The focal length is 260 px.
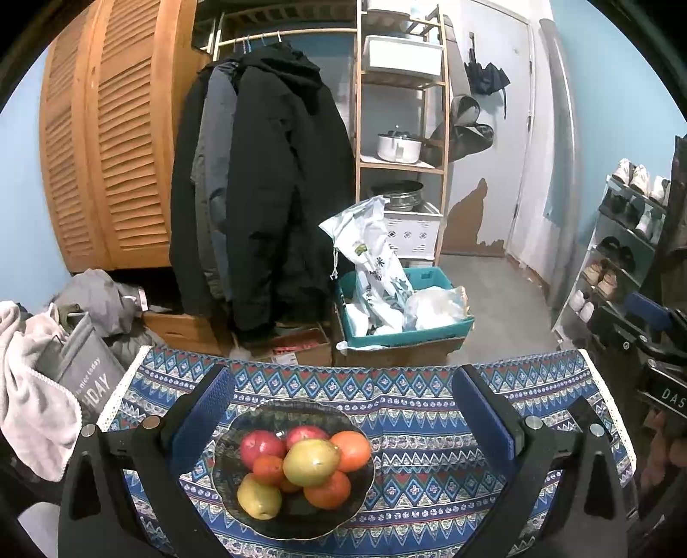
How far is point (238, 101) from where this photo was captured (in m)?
0.456

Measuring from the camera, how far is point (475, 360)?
979 mm

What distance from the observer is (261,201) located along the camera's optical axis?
1.769 feet

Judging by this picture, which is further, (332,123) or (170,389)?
(332,123)

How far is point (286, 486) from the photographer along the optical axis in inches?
11.50

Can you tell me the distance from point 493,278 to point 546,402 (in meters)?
1.272

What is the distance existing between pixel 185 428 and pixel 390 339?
58.7 centimetres

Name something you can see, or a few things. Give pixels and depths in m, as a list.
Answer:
- tabletop [430,451]: 0.354 m

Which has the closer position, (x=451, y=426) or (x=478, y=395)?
(x=478, y=395)

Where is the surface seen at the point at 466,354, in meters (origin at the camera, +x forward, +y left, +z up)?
(1.008, -0.529, -0.275)

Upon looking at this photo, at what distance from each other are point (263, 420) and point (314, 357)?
0.401 meters

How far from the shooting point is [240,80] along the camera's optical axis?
18.07 inches

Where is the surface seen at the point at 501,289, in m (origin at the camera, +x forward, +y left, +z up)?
(1.423, -0.990, 0.003)

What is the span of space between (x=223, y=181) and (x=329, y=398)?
512 mm

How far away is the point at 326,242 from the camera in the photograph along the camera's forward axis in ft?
2.159

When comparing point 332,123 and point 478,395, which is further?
point 332,123

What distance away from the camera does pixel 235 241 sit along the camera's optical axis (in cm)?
55.2

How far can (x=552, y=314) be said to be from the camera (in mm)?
1208
